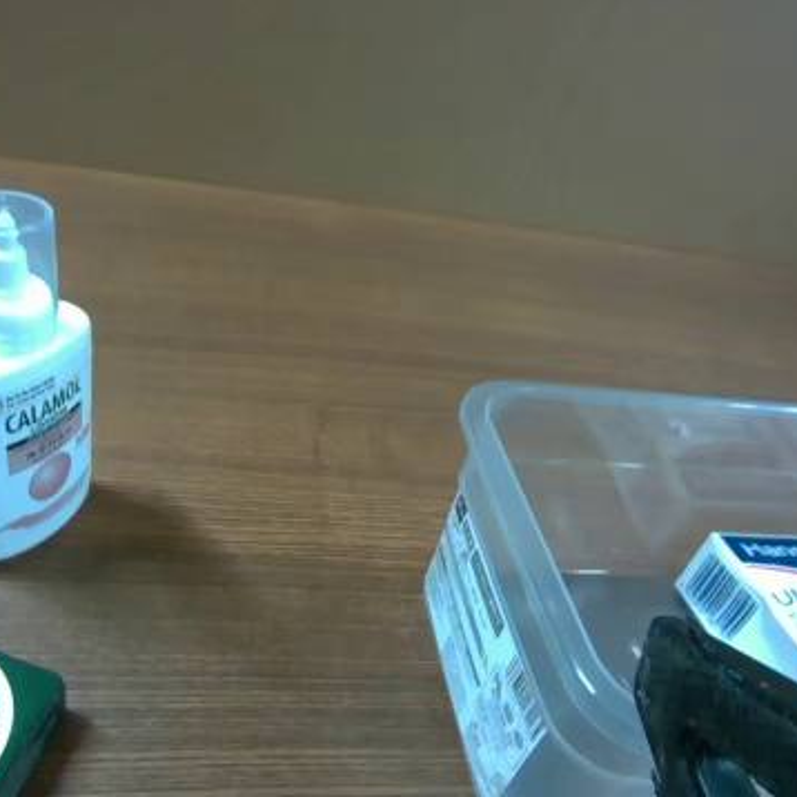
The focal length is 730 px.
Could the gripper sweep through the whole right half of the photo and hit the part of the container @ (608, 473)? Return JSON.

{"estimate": "yes"}

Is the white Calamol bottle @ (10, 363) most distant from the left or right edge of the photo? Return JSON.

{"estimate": "right"}

